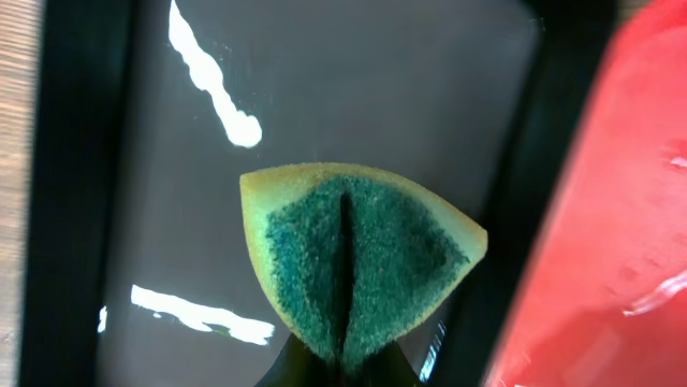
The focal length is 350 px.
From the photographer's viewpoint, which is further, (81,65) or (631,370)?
(631,370)

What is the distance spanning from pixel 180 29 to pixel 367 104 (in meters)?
0.088

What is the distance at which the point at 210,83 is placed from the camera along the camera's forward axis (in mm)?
155

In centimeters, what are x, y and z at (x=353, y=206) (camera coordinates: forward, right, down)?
(7.7, 0.2, 0.3)

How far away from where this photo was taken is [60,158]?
136mm

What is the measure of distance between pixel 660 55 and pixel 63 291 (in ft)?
0.920

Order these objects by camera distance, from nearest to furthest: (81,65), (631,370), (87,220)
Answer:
(81,65), (87,220), (631,370)

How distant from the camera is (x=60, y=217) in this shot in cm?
14.3

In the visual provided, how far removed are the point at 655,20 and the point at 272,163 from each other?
0.169m

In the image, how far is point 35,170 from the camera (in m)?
0.129

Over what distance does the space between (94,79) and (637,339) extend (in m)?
0.278

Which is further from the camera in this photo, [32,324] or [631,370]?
[631,370]

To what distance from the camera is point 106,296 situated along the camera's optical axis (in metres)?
0.176

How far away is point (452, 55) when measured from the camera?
149 millimetres

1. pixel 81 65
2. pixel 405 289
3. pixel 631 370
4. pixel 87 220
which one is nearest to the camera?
pixel 405 289

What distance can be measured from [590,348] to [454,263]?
15.7 centimetres

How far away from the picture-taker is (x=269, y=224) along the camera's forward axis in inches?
2.98

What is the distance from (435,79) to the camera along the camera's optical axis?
0.497 ft

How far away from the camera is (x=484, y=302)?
0.517 feet

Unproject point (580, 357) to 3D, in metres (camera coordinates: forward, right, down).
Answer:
(0.177, 0.121, 0.084)

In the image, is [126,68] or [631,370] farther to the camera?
[631,370]

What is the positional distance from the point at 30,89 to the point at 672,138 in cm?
29.3

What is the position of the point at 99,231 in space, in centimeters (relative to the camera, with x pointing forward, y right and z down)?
(16.4, -11.7, 1.8)
